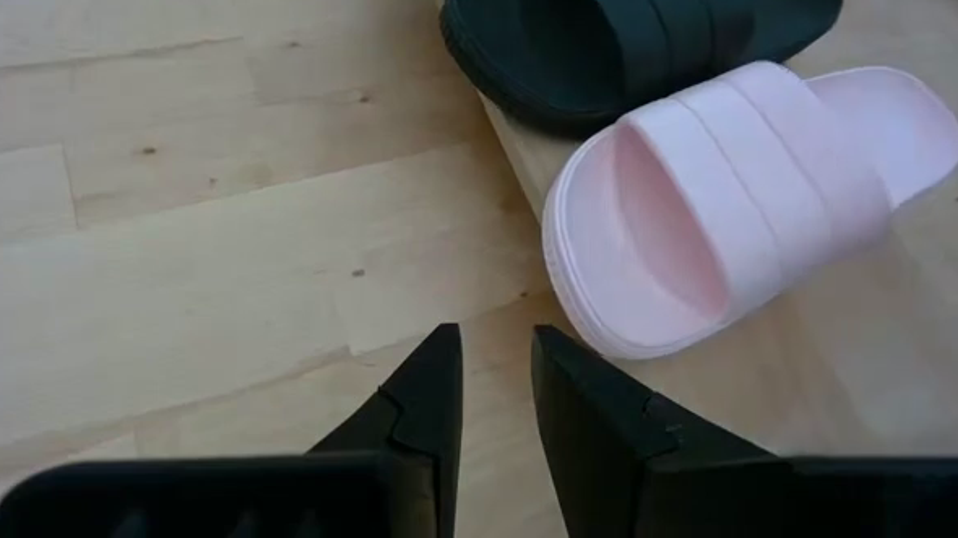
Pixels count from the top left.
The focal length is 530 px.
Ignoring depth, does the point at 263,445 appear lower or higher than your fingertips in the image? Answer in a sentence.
In the image, the point at 263,445 appears lower than the fingertips.
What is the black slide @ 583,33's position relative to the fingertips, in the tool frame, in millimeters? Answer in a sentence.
Getting the fingertips onto the black slide @ 583,33 requires moving 49 millimeters to the right, 67 millimeters up and 156 millimeters forward.
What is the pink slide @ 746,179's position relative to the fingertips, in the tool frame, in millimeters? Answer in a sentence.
Getting the fingertips onto the pink slide @ 746,179 requires moving 106 millimeters to the right, 12 millimeters up and 106 millimeters forward.
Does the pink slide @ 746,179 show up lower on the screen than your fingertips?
No.
